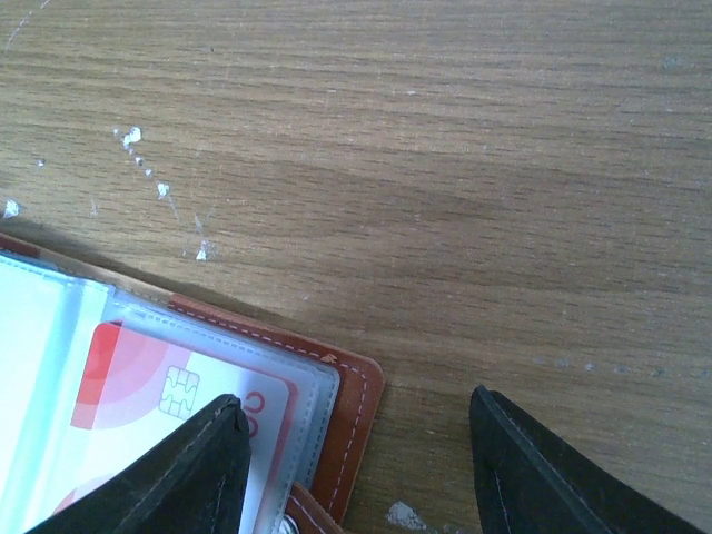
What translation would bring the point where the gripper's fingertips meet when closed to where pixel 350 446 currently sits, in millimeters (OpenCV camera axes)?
(-2, 8, 4)

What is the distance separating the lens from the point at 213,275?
11.3 cm

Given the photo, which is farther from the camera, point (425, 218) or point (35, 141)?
point (35, 141)

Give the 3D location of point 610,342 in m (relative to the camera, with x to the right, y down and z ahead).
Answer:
(0.054, 0.016, 0.093)

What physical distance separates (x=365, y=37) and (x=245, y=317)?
0.249ft

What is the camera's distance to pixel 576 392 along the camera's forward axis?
0.093 m

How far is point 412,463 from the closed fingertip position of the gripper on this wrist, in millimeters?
18

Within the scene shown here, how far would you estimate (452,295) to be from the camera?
0.328 feet

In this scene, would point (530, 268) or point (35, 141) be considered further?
point (35, 141)

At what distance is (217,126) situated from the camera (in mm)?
115

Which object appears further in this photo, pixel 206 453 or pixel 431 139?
pixel 431 139

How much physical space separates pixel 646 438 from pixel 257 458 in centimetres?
8.3

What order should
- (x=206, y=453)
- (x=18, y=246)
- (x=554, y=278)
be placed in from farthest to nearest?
1. (x=18, y=246)
2. (x=554, y=278)
3. (x=206, y=453)

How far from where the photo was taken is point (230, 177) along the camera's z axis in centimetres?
11.3

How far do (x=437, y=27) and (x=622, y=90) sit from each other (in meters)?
0.044

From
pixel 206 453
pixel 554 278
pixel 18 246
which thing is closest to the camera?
pixel 206 453

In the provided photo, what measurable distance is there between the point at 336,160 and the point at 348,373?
0.168ft

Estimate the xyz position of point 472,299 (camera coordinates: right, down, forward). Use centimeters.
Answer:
(2.6, 0.7, 9.9)

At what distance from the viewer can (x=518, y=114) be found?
9.9cm

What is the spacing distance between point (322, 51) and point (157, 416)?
9.7 centimetres

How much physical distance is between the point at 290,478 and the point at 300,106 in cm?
8.9

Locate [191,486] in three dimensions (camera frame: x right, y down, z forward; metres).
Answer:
(-0.027, 0.035, 0.070)

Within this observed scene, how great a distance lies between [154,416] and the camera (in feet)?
0.332

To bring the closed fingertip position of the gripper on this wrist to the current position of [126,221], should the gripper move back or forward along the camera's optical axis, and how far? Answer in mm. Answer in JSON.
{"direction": "forward", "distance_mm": 24}

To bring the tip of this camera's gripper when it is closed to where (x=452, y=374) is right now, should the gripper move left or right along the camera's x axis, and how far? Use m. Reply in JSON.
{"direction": "right", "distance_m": 0.021}

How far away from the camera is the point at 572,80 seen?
96 millimetres

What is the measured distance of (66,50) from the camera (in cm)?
12.6
